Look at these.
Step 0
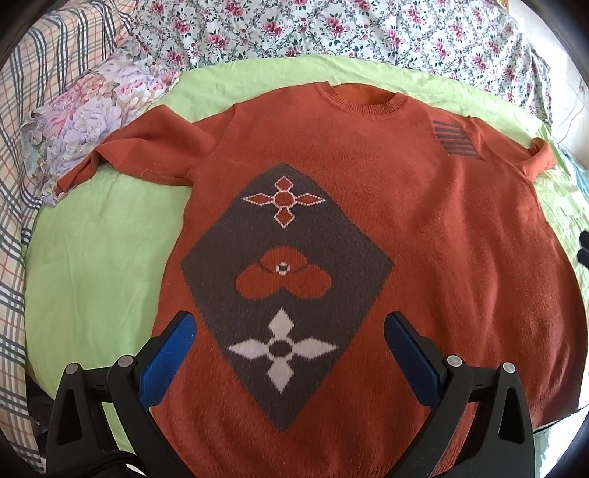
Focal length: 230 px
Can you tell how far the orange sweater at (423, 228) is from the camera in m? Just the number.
0.187
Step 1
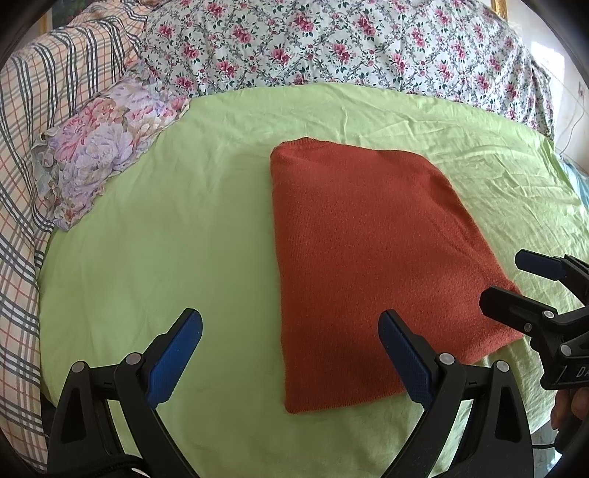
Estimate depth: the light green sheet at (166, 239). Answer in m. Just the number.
0.259
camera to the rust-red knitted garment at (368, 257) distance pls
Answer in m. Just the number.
0.182
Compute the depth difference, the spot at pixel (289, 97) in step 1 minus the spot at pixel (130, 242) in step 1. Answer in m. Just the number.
0.167
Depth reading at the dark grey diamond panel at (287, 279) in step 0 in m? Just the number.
0.168
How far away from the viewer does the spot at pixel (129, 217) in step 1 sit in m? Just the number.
0.293
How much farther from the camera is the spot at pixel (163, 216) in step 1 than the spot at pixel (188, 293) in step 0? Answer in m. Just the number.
0.122
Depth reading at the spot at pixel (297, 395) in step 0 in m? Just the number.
0.123
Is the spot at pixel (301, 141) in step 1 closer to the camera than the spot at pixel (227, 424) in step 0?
No
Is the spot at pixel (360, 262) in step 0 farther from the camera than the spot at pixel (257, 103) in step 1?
No
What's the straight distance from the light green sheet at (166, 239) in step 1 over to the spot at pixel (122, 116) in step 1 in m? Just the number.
0.384
